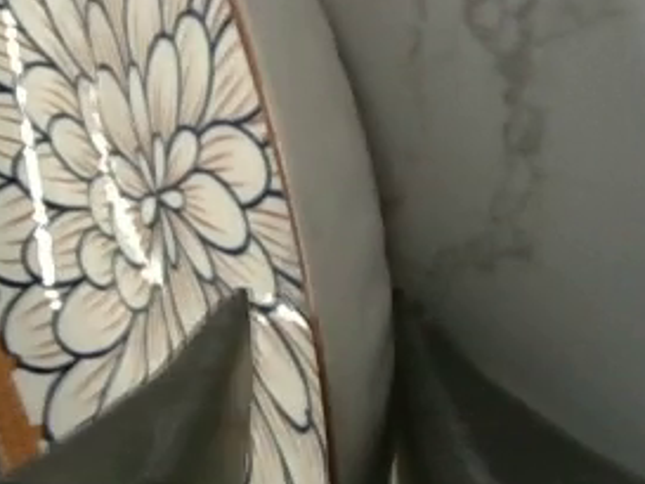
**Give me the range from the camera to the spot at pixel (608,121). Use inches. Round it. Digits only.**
4

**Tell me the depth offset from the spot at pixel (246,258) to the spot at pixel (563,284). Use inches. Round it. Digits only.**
-2

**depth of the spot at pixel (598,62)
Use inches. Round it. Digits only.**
4

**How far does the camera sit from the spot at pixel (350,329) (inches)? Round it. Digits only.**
5

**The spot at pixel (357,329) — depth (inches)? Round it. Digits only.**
5

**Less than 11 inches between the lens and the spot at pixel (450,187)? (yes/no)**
yes

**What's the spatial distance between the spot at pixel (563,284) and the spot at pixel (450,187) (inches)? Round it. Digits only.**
1

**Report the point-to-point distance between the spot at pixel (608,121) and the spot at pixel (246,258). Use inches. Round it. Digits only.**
3

